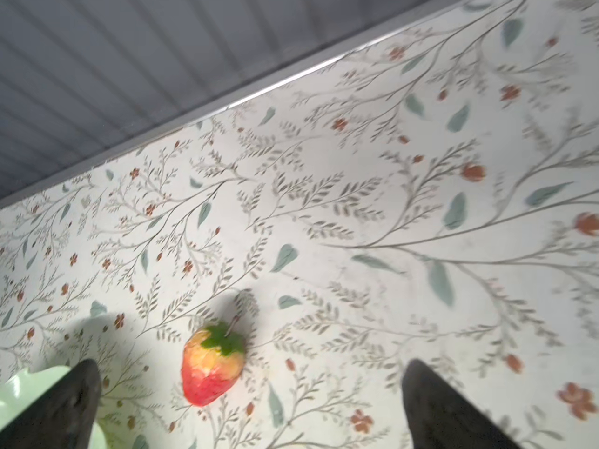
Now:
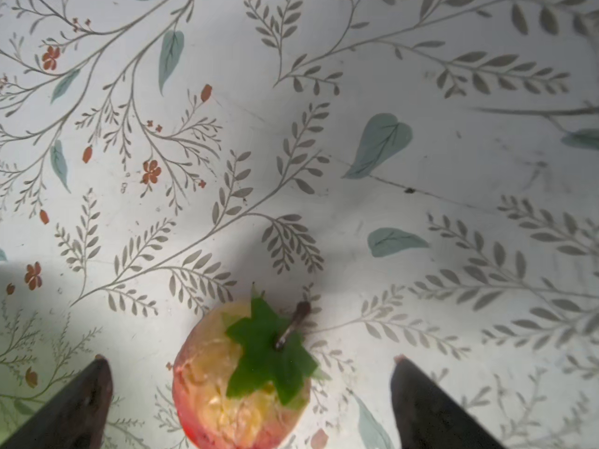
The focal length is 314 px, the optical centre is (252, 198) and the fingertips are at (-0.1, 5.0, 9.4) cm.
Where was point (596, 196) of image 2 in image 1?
[363, 282]
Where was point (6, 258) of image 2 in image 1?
[106, 311]
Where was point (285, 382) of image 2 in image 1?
[225, 349]
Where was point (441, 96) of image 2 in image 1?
[308, 238]
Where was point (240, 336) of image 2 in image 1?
[211, 331]
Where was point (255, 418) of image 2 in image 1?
[211, 361]
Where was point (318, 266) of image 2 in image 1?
[256, 314]
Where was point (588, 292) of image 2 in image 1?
[360, 325]
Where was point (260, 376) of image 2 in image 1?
[215, 344]
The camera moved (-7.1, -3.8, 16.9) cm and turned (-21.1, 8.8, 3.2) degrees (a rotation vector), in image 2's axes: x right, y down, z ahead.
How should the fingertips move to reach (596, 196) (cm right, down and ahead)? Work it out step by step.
In image 1: (363, 282)
Lens distortion: small
With the camera's turn undone = (363, 282) rotated by (21.1, -8.8, -3.2) degrees = (310, 159)
Shift in x = 310 - 596 = -286 px
Pixels from centre = 310 - 252 = 58 px
Depth = (focal length · move right - pixels from centre · move ahead) / shift = (314 · (-7.1) - 58 · 16.9) / (-286) = (-2229.4 - 980.2) / (-286) = -3209.6 / (-286) = 11.2 cm
Right of the camera = (x - centre x) · depth / focal length = (596 - 252) · 11.2 / 314 = 12.3 cm
Down from the camera = (y - centre y) · depth / focal length = (196 - 198) · 11.2 / 314 = -0.1 cm
Offset = (right, down, depth) - fingertips = (12.3, -0.1, 11.2) - (-0.1, 5.0, 9.4) = (12.4, -5.1, 1.8) cm
Between the fingers? no
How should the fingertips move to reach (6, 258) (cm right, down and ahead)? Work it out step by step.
In image 1: (106, 311)
Lens distortion: small, but non-square pixels can throw off triangulation
Depth by eye ≈ 21.2 cm
Right of the camera ≈ -16.6 cm
Down from the camera ≈ 3.8 cm
Offset = (right, down, depth) - fingertips = (-16.6, 3.8, 21.2) - (-0.1, 5.0, 9.4) = (-16.5, -1.2, 11.8) cm
Between the fingers? no
